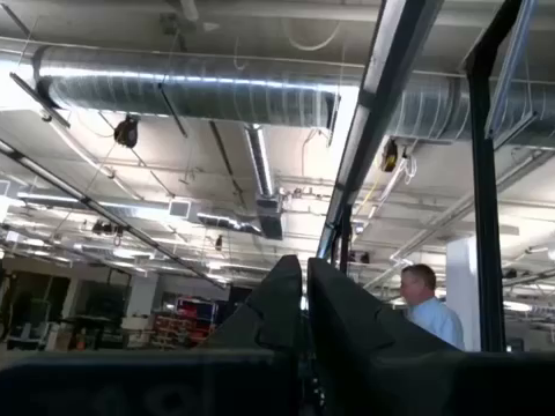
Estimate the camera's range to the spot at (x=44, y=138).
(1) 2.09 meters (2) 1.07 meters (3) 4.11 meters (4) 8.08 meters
3
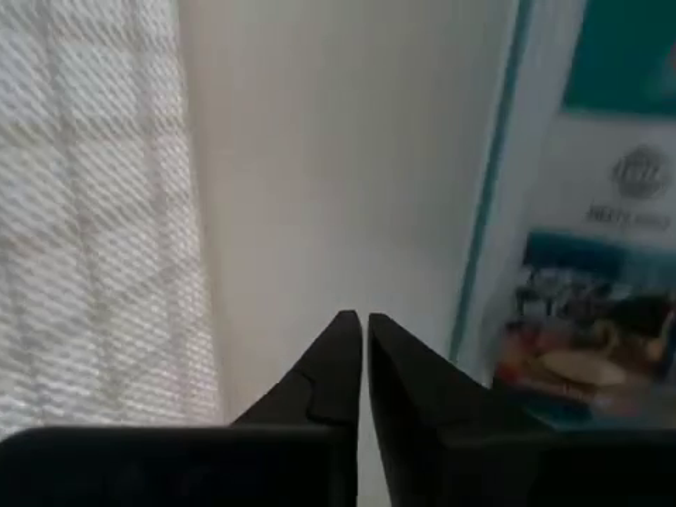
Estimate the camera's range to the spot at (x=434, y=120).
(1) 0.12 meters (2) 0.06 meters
1
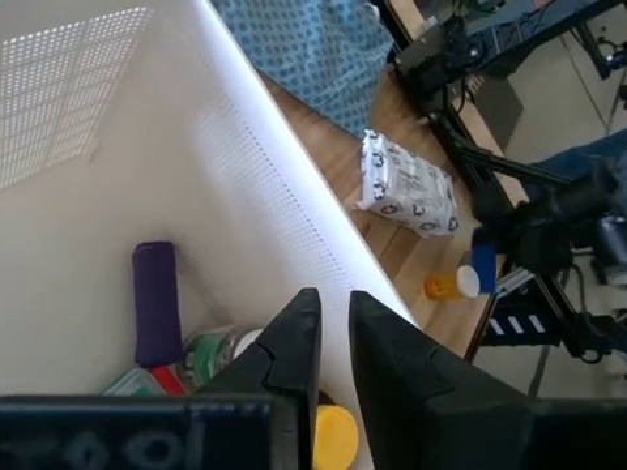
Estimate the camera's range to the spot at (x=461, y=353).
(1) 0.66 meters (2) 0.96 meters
1
